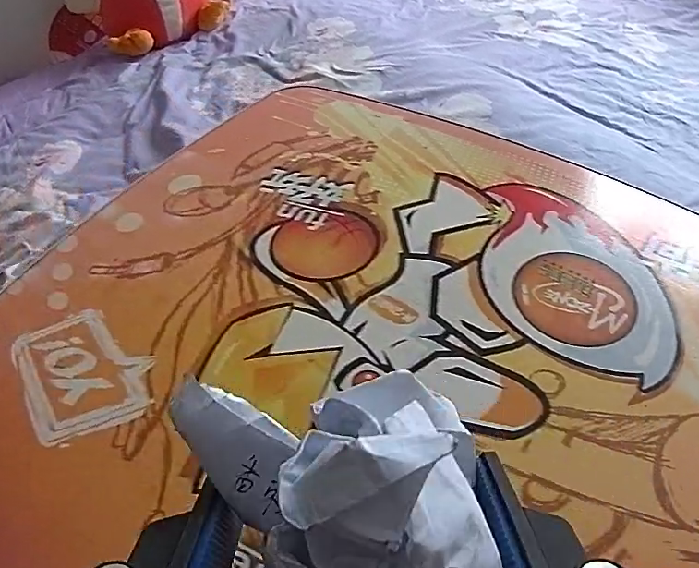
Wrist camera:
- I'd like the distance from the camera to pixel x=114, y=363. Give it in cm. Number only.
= 25.5
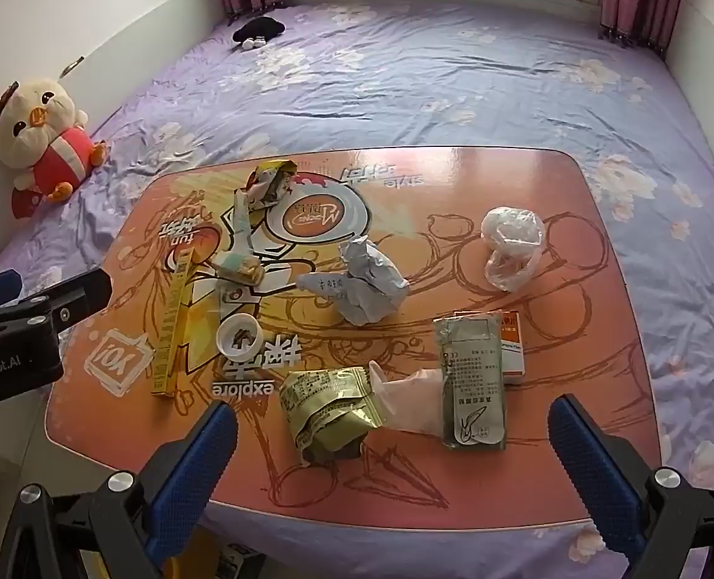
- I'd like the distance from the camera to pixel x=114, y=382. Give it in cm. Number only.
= 30.0
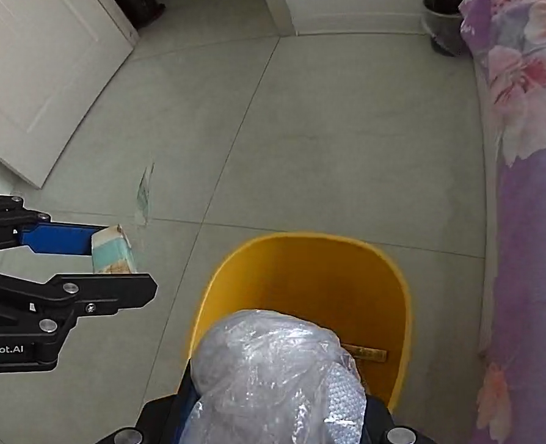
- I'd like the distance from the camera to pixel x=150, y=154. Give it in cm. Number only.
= 111.0
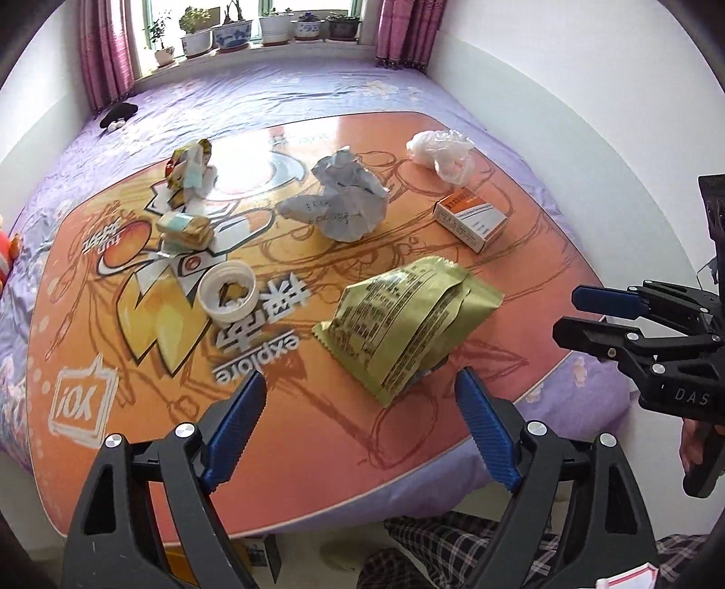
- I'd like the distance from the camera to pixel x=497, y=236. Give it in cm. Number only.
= 21.9
